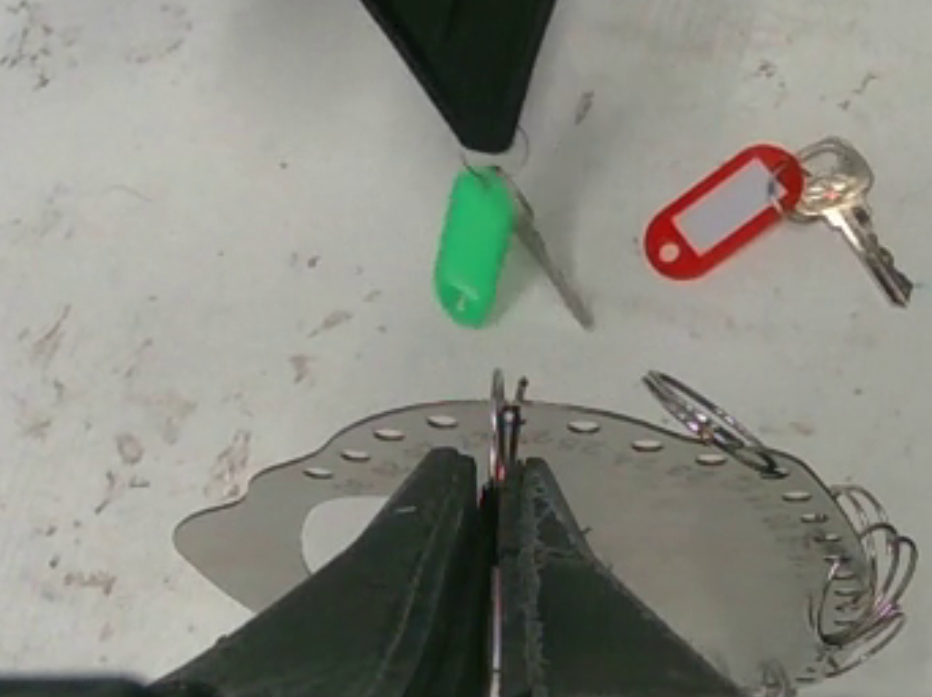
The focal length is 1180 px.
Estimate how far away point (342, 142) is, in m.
0.363
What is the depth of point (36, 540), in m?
0.338
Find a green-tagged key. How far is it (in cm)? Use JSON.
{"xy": [486, 219], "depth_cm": 31.5}
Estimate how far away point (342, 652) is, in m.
0.084
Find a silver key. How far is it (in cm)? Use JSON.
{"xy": [840, 178], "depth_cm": 33.0}
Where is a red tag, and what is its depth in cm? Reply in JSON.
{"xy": [712, 221], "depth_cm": 33.1}
